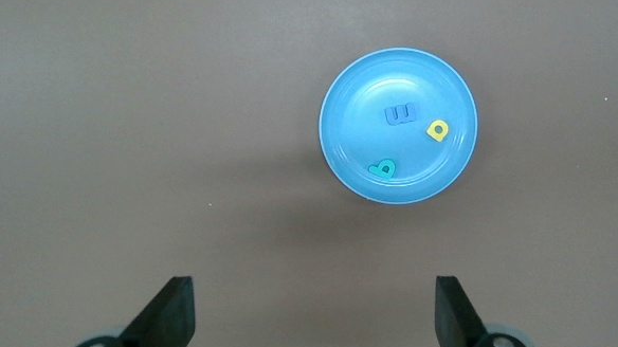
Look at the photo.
jaw tip to the blue plate at <360, 94> distance ... 37.8 cm
